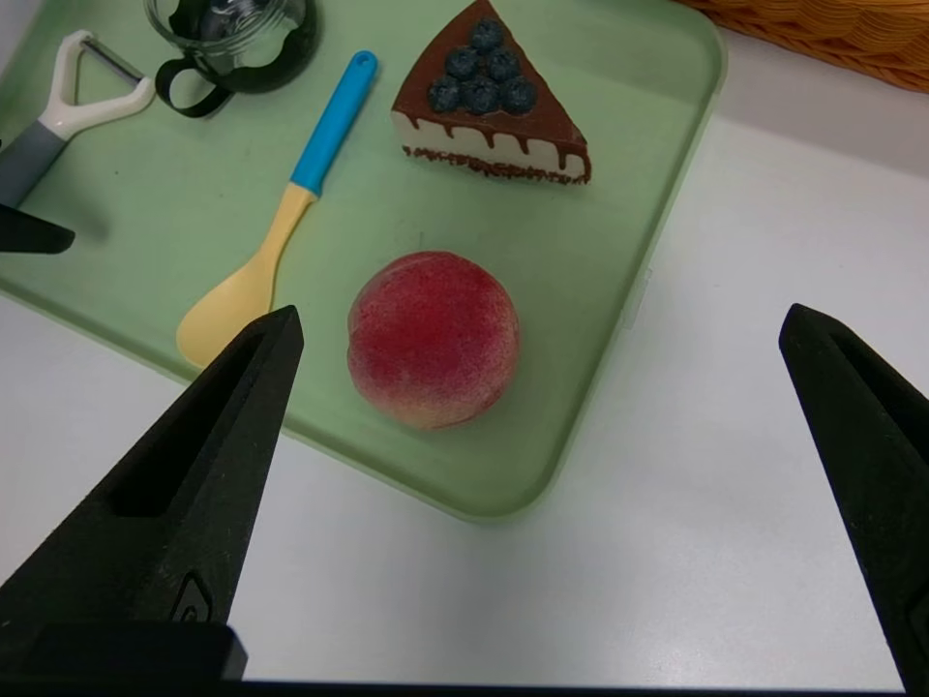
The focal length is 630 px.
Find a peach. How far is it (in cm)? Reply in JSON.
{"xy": [434, 320], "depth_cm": 23.4}
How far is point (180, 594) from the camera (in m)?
0.07
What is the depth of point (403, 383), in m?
0.24
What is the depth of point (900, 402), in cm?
8.8
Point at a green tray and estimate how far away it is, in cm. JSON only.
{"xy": [164, 182], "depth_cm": 34.5}
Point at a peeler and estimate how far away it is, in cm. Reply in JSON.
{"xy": [21, 163], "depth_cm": 34.1}
